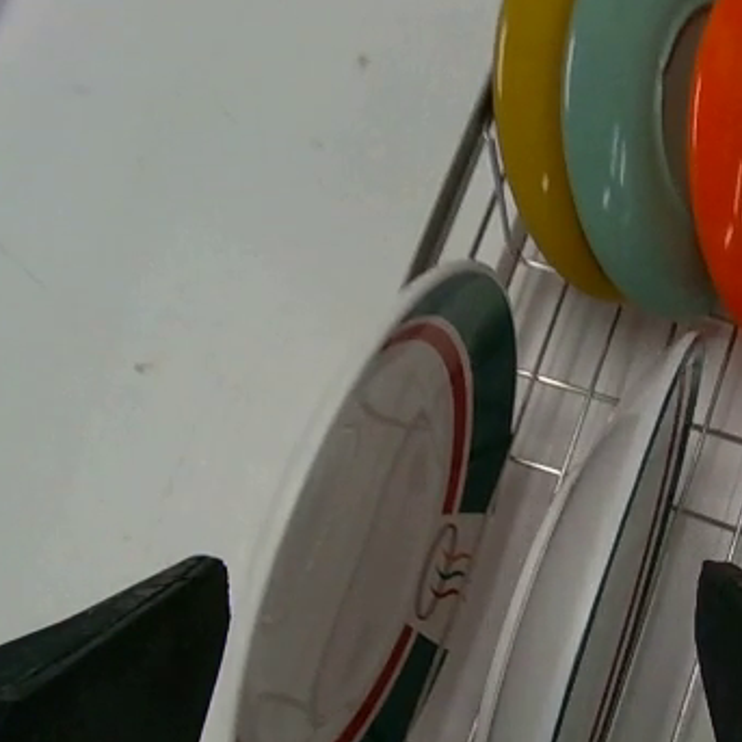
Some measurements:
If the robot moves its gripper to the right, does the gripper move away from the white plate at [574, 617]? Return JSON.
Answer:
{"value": false}
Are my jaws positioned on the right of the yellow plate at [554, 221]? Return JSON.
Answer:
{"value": false}
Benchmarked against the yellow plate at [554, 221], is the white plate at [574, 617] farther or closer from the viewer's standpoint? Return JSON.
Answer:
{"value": "closer"}
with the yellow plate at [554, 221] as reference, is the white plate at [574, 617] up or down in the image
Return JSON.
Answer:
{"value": "down"}
